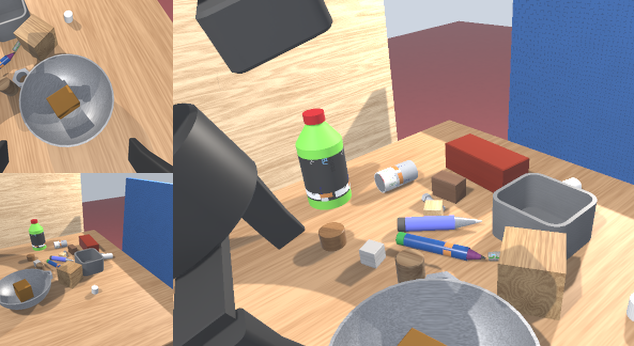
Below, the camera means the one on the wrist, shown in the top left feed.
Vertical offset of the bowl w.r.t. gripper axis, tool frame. Up 2.5 cm
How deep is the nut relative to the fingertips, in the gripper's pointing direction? 20.7 cm
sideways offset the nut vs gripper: Left 10.8 cm
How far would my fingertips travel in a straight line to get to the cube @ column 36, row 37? 23.5 cm
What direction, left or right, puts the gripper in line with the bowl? Right
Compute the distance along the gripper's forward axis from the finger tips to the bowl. 18.5 cm
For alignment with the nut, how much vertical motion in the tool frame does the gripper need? Up 4.8 cm
